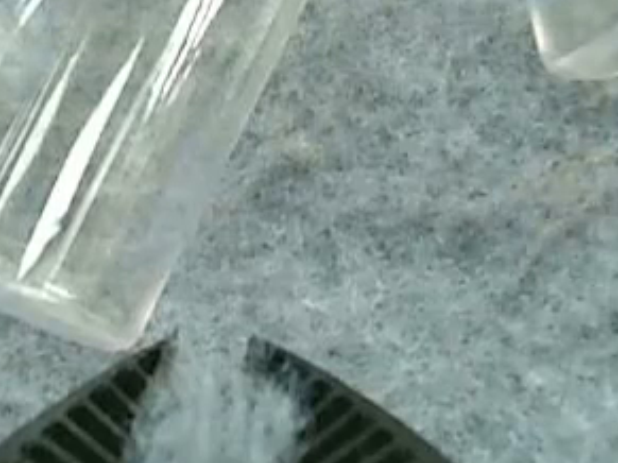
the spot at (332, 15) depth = 0.15 m.
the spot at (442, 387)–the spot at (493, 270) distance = 0.02 m.
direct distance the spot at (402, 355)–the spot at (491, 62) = 0.05 m.
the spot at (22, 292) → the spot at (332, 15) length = 0.06 m.
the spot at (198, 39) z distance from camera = 0.15 m.
